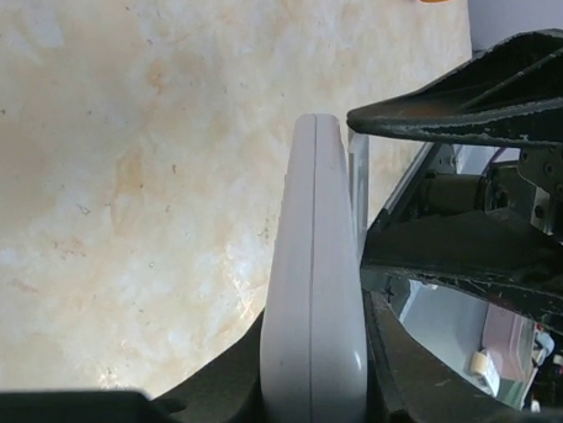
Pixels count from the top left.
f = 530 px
The point at (410, 101) is at a depth of 186 mm.
The point at (313, 327) appears at a camera distance of 83 mm.
Compared with the point at (397, 56), the point at (516, 30) is farther from the lens by 219 mm.
The point at (391, 149) lies at roughly 495 mm from the camera.
The depth at the point at (474, 218) is 221 mm.
The vector from the point at (391, 149) to the point at (410, 101) has a length of 315 mm.
distance from the point at (247, 105) to the point at (397, 56) is roughly 229 mm
Seen from the camera, the point at (247, 105) lies at a depth of 317 mm.
